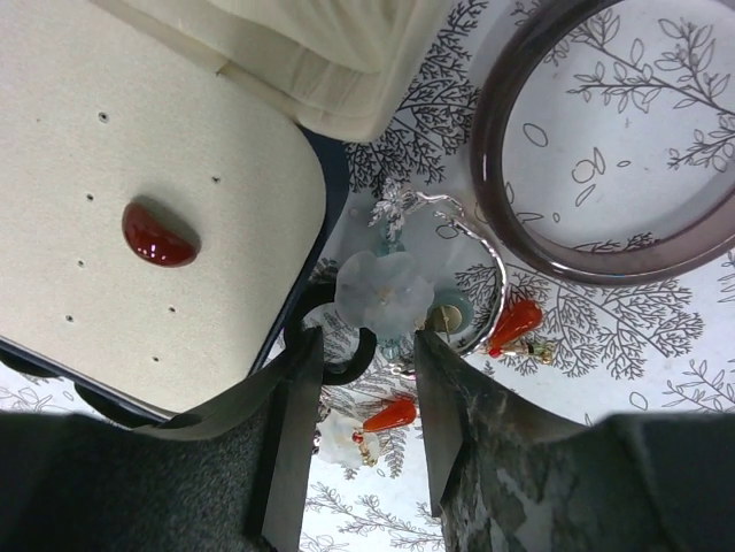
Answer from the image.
<question>Guess how far point <524, 29> is from the lens. [cm]</question>
<answer>Approx. 10.2 cm</answer>
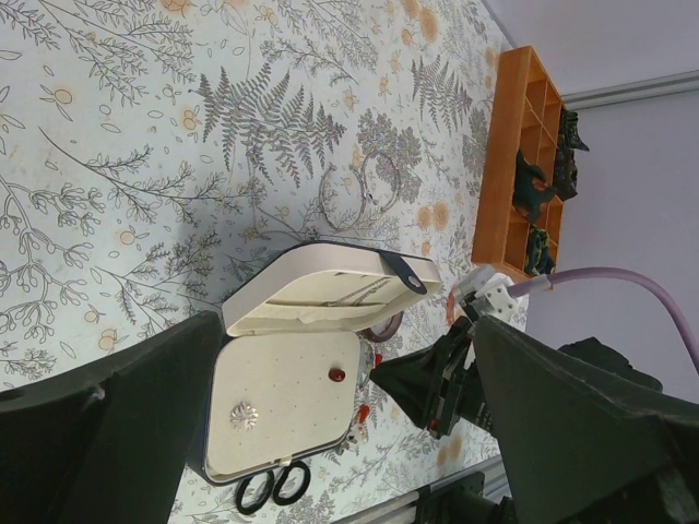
<question>Guess how far point <475, 180> is from the lens. [cm]</question>
<answer>Approx. 63.9 cm</answer>
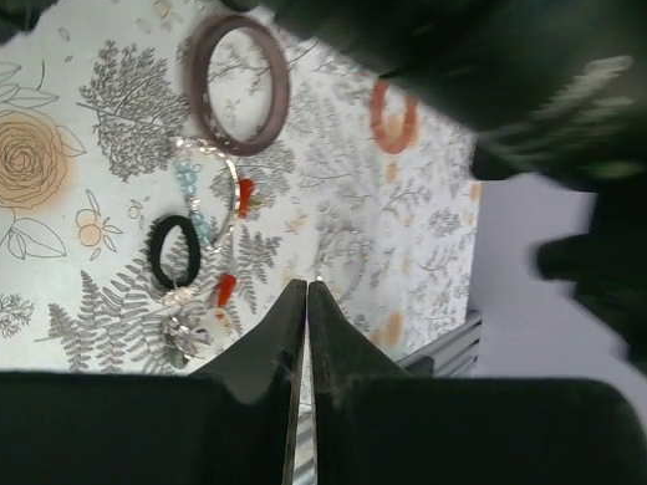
<question>Guess how far point <148, 101> is from the lens. [cm]</question>
<answer>Approx. 23.2 cm</answer>
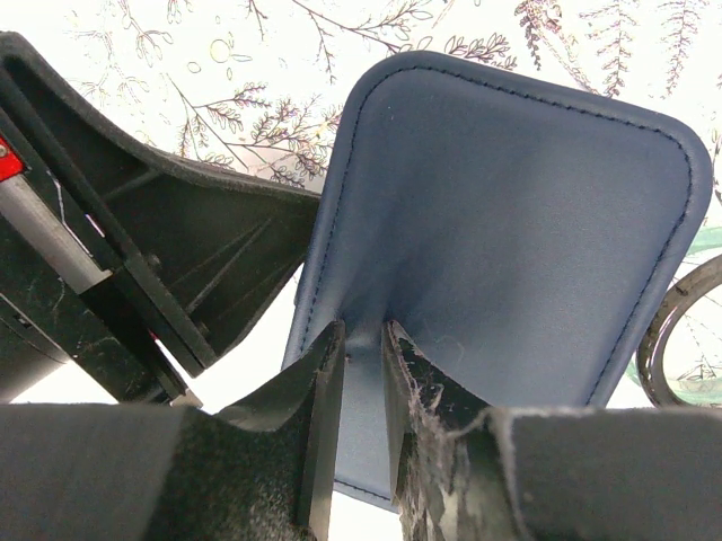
<question>Guess how far point <426, 318> is from the lens. [cm]</question>
<answer>Approx. 14.3 cm</answer>
